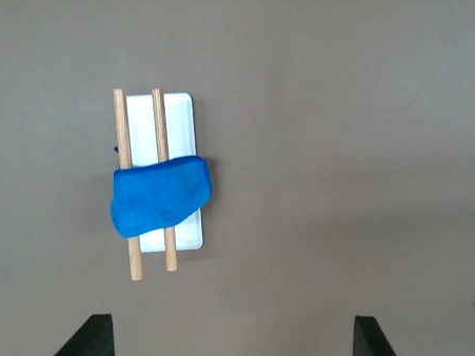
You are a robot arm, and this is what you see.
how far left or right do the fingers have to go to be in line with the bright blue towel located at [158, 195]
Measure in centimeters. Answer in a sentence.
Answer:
Seen from the wrist camera, the bright blue towel located at [158, 195] is offset from the fingertips by 12.0 centimeters left.
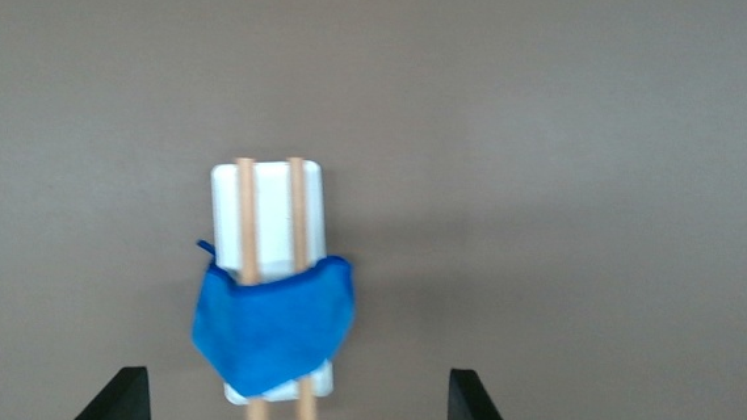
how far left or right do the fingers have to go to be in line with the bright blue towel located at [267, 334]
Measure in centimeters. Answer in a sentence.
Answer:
Seen from the wrist camera, the bright blue towel located at [267, 334] is offset from the fingertips by 4.0 centimeters left.
